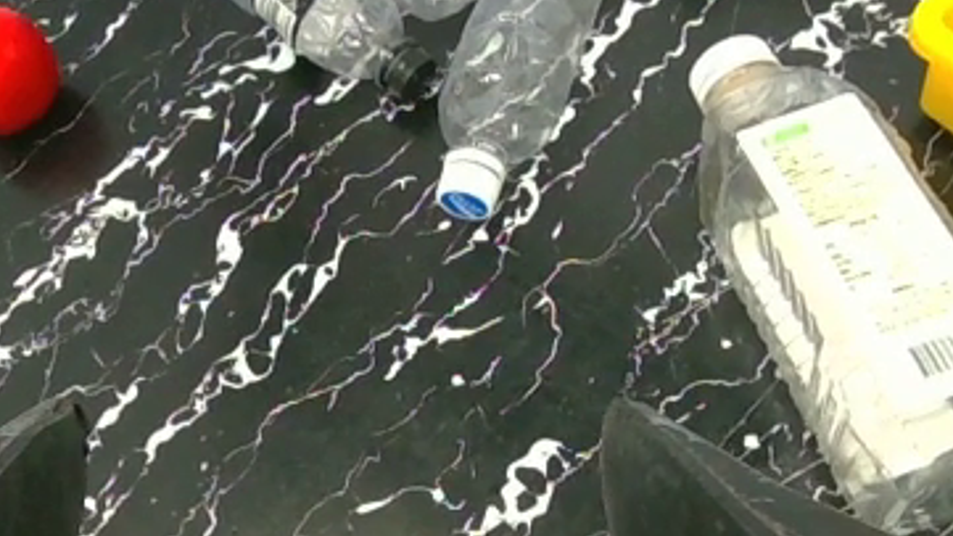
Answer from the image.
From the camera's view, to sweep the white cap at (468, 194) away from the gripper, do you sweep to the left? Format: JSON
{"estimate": "no"}
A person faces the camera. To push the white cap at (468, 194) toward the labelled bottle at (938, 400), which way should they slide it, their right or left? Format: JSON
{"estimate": "left"}
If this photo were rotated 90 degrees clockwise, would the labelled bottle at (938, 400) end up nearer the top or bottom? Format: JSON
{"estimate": "bottom"}
